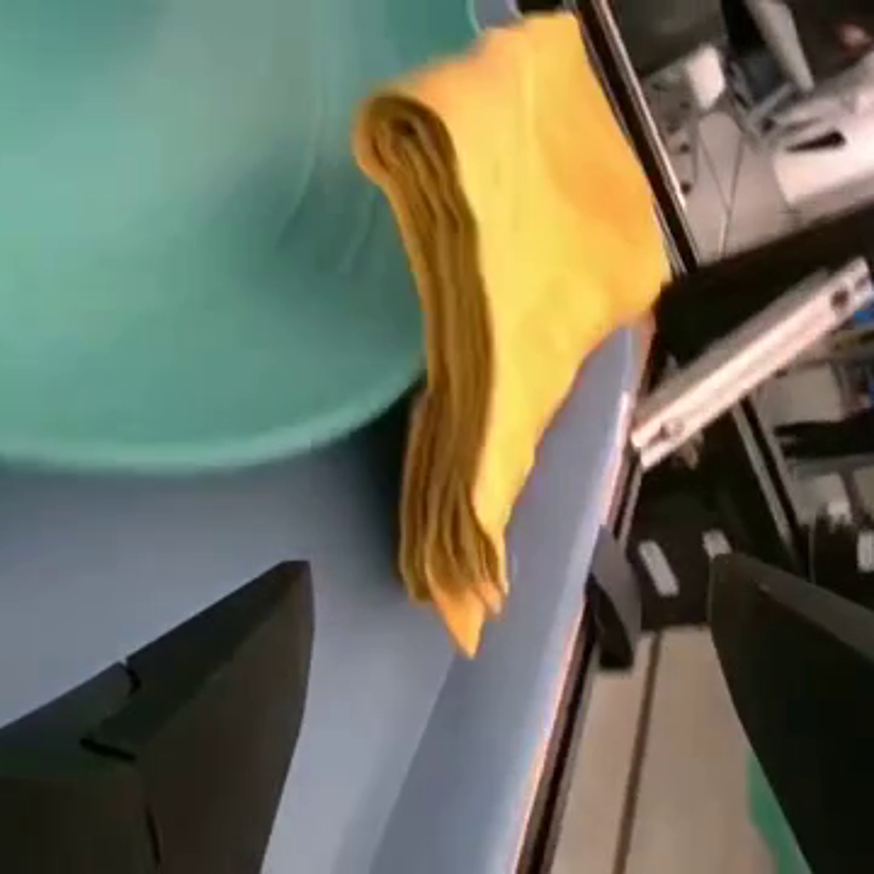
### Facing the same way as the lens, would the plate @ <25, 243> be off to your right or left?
Left

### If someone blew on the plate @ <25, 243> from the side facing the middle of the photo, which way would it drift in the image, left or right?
Left

